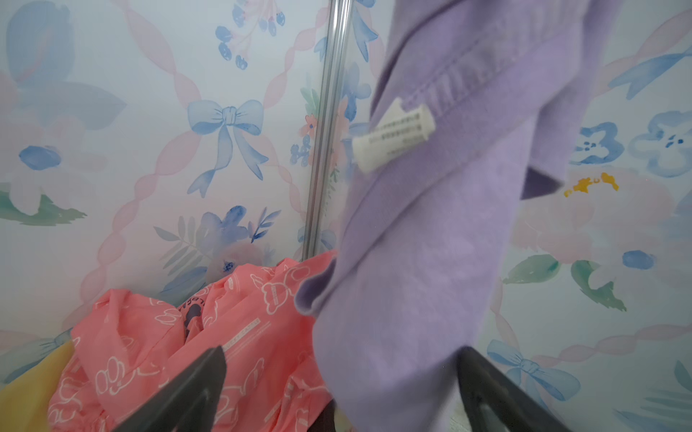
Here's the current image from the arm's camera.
Operator: Can you see a coral-pink printed cloth?
Robot: yes
Operator: From the camera's viewpoint, is the spot at pixel (139, 173) closer in than the spot at pixel (244, 235)?
Robot: yes
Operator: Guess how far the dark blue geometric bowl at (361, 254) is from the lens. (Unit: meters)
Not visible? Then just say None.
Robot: None
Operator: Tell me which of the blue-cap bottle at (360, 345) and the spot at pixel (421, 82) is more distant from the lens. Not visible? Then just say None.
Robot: None
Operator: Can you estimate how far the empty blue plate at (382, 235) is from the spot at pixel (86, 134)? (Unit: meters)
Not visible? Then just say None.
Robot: None
